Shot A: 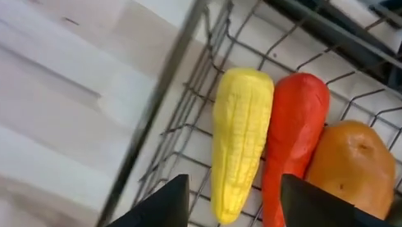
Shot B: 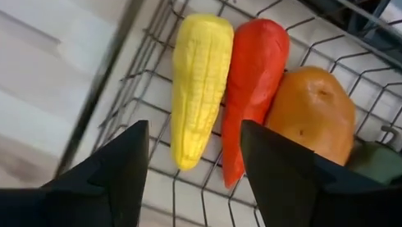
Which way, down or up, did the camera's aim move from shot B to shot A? up
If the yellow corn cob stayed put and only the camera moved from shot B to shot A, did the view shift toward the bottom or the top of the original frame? the top
